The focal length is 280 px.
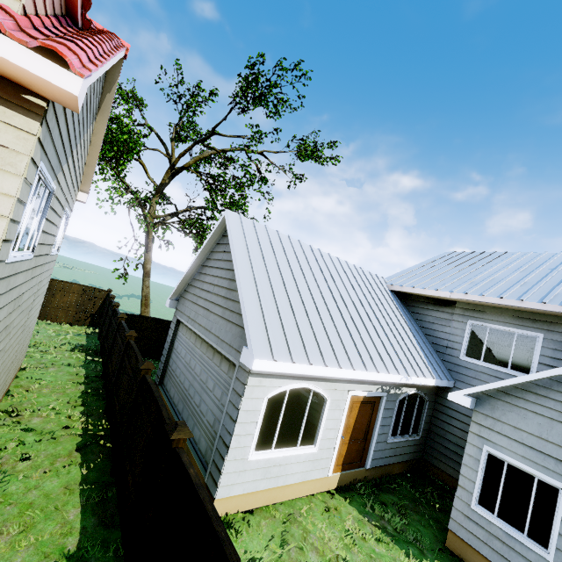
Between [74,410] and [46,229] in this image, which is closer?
[46,229]

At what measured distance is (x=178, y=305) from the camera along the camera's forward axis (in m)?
10.4

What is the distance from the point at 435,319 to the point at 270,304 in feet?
25.0

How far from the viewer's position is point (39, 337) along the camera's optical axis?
41.4ft

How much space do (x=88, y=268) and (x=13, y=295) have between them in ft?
256

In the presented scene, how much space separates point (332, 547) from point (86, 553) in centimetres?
441

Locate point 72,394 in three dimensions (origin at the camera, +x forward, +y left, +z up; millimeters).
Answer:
(8734, 6483, -3535)

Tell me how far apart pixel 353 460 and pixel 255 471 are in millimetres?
3370

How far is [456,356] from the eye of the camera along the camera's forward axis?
9922 millimetres

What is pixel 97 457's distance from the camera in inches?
250

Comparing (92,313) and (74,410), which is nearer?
(74,410)

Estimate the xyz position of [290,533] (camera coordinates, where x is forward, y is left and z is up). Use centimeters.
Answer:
(577, -19, -518)

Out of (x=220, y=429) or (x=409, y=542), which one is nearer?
(x=220, y=429)

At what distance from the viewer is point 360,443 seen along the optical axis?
800 cm

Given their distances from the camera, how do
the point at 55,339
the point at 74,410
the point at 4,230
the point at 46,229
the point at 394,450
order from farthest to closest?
1. the point at 55,339
2. the point at 394,450
3. the point at 74,410
4. the point at 46,229
5. the point at 4,230

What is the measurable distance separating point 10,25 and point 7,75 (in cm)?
48

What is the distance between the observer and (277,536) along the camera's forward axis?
18.4ft

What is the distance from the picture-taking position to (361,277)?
10.9m

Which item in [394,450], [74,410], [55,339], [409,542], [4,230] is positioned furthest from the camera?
[55,339]

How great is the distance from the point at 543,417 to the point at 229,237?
798 centimetres

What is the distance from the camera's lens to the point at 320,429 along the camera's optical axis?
22.6 feet

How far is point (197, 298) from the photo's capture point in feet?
29.9

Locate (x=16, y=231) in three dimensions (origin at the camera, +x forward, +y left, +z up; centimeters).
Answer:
(360, 339, 64)
